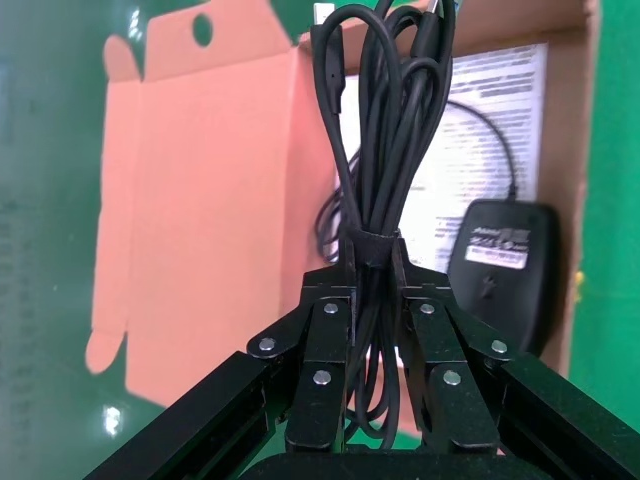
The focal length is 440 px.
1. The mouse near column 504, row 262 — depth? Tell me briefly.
Roughly 217 mm from the viewpoint.
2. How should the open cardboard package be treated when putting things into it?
Keep its flap folded back out of the way and avoid pressing hard on the thin cardboard so it doesn't bend or tear.
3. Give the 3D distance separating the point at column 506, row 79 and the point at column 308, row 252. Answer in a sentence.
It's about 169 mm.
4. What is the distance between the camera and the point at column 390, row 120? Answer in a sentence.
The depth is 139 mm.
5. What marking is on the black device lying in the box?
It has a whitish label with small dark print on it.
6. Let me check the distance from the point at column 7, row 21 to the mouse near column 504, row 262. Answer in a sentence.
It's about 722 mm.
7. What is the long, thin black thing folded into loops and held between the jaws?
A bundled cable
